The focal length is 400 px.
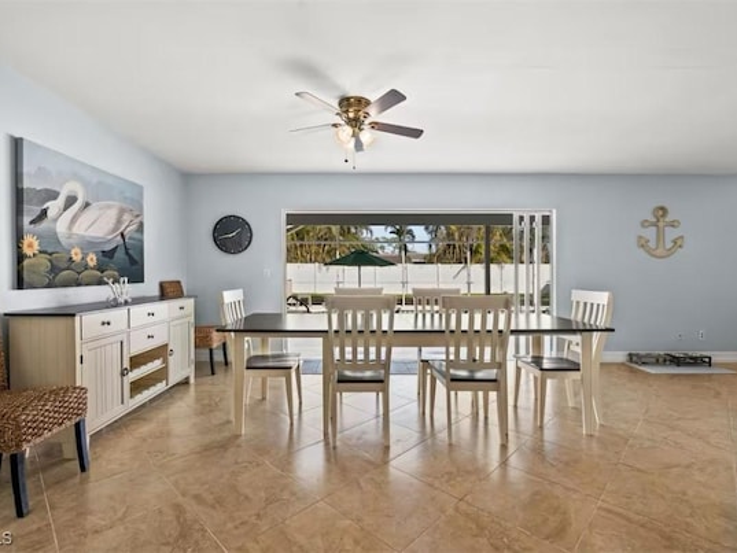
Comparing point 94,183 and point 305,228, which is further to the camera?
point 305,228

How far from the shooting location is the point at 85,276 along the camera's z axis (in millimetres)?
3079

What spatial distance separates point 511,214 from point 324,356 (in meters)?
3.58

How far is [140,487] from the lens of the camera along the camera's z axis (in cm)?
201

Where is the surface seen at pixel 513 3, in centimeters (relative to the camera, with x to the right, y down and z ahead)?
(66, -124, 183)

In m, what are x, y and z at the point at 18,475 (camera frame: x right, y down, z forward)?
(-1.56, 0.89, 1.75)

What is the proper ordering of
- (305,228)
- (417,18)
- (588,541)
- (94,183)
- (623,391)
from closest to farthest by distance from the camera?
(588,541) < (417,18) < (94,183) < (623,391) < (305,228)

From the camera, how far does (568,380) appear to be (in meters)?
3.24

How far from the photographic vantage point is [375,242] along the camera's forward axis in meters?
6.38

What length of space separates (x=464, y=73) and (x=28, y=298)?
310 cm

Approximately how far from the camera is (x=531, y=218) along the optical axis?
203 inches

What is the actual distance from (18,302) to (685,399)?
5.09 m

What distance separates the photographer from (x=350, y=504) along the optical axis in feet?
6.07

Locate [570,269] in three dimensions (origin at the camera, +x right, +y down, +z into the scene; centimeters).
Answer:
(256, -9, 510)

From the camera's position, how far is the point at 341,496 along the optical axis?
1918 mm

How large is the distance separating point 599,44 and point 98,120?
11.7 feet

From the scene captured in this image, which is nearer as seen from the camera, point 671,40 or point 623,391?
point 671,40

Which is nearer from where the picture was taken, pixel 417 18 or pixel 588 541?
pixel 588 541

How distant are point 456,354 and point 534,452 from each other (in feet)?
2.36

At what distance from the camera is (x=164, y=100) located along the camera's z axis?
2837 millimetres

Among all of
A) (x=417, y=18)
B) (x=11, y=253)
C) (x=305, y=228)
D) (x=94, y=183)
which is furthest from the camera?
(x=305, y=228)

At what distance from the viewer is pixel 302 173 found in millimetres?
5042

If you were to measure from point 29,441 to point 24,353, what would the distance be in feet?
2.51
